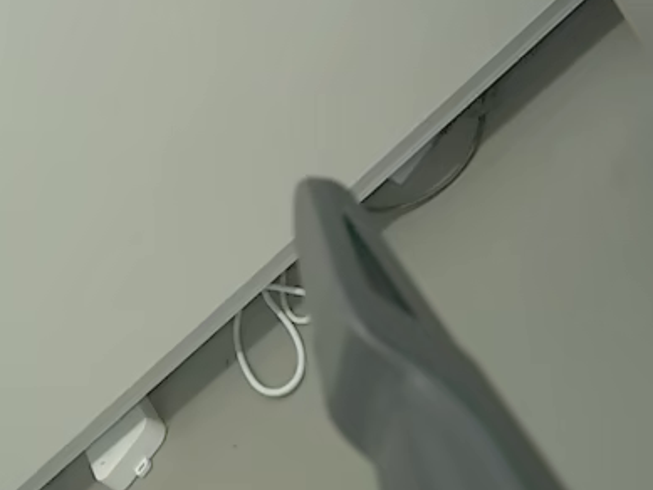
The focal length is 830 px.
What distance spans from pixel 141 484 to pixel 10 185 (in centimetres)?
39.1

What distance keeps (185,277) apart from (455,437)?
75.6 centimetres

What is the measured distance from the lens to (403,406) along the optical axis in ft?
0.26

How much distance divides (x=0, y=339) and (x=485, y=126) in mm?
531

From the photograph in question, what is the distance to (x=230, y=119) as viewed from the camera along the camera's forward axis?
730 millimetres

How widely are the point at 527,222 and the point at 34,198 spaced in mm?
436

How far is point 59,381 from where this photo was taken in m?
0.85

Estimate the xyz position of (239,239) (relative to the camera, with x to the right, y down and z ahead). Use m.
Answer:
(-0.086, -0.006, 0.808)

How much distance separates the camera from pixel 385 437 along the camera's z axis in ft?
0.28

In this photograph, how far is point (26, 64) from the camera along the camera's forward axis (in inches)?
25.28

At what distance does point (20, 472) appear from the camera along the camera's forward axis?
0.91 meters

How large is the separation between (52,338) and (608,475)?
0.50 meters

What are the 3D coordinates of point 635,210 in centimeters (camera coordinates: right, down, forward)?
(23.3, -2.9, 70.4)

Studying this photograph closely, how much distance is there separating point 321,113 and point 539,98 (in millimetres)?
219

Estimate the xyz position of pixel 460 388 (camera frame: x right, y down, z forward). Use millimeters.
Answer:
(11, 13, 80)

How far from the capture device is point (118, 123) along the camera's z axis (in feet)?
2.29

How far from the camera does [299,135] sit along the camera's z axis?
2.493ft

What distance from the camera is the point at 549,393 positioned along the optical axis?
669 millimetres
